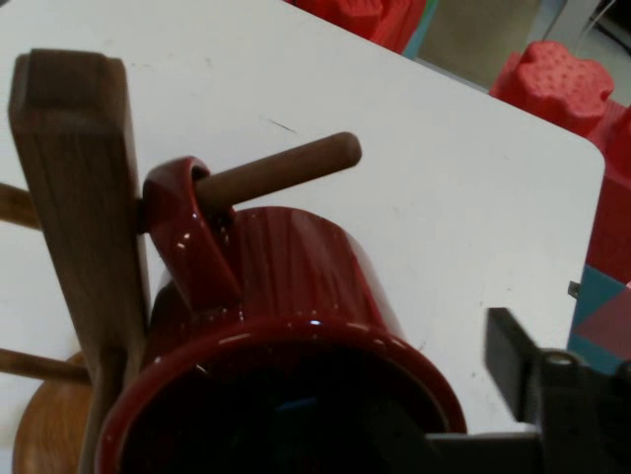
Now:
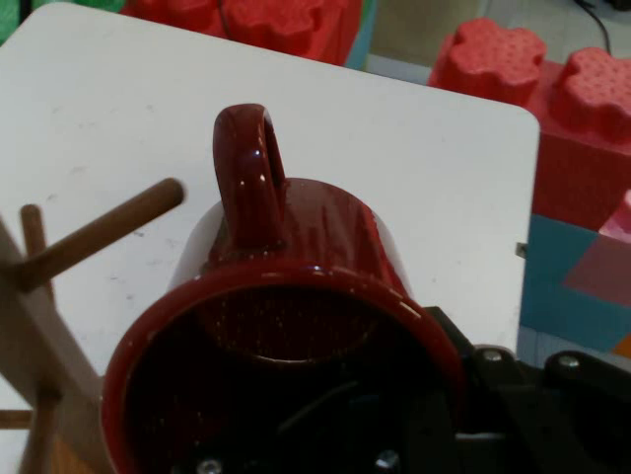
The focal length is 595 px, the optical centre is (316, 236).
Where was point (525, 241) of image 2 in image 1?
[578, 282]
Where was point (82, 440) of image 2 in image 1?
hidden
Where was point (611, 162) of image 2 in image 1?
out of view
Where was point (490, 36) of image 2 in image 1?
[561, 61]
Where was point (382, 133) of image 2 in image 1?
[444, 138]
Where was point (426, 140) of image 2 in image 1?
[489, 154]
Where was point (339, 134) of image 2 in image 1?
[400, 130]
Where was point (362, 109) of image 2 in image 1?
[427, 108]
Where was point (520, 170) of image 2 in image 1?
[580, 205]
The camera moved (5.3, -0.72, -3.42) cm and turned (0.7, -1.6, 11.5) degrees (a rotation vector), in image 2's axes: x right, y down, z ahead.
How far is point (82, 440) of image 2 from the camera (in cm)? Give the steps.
Same point in image 1: hidden, so can't triangulate
Estimated depth ≈ 30.1 cm
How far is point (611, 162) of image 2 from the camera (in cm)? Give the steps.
Same point in image 1: out of view, so can't triangulate
Estimated depth ≈ 76.5 cm
